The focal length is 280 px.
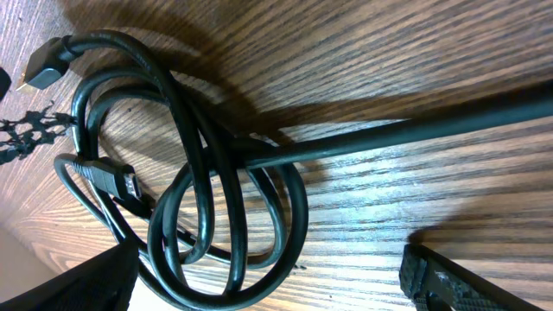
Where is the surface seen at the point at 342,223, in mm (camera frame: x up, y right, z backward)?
(-25, 26, -104)

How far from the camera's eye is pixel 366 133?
0.243 feet

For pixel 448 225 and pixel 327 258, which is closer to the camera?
pixel 448 225

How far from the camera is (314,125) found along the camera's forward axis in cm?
8.5

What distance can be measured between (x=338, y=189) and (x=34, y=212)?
1.361ft

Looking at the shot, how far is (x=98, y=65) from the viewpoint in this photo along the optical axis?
0.377 ft

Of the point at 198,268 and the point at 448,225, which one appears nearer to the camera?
the point at 448,225

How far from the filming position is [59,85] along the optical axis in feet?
0.455

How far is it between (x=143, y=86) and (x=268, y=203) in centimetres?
6.6

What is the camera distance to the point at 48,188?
25.7 cm

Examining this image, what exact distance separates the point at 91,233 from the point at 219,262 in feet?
0.608

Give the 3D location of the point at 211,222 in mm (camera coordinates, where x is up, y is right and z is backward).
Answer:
(-24, -22, -98)

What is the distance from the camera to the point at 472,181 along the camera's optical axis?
0.073 m

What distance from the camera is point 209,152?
0.302 feet

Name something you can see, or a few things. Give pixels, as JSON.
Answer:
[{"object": "straight strand", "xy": [389, 133]}]

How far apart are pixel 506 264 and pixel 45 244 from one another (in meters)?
0.602

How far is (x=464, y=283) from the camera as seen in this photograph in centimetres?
6.8

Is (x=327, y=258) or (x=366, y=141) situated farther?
(x=327, y=258)
